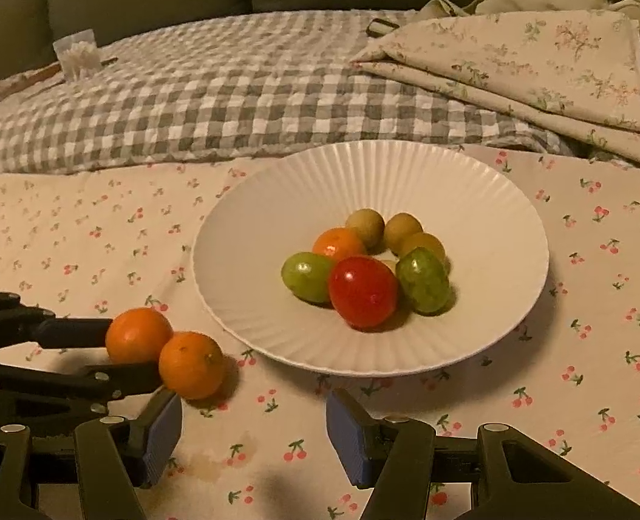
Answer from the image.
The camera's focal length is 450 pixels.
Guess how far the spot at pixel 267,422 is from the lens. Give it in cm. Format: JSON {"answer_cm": 21.9}
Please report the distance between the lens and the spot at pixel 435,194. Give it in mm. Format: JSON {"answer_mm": 313}
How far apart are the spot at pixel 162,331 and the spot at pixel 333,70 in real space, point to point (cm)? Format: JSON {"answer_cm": 33.5}
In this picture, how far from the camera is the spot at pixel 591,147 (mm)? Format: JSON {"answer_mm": 352}
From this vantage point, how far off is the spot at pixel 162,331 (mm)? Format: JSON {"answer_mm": 241}
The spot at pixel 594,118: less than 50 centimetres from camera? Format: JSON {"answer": true}
